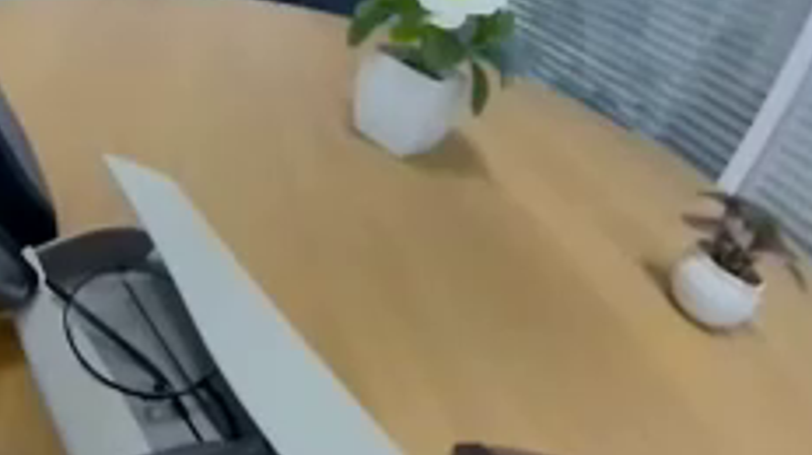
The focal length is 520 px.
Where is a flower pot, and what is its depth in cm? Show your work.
Position in the image: (404, 110)
Edge pixels: (354, 91), (454, 123)
Apparent size = √((454 - 354)² + (123 - 91)²) = 105 px
Real size ≈ 7.8 cm
Distance from the camera = focal length × real size / apparent size = 520 × 7.8 / 105 = 38.6 cm
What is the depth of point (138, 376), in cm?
14.6
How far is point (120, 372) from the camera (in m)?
0.144
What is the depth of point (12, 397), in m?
0.144
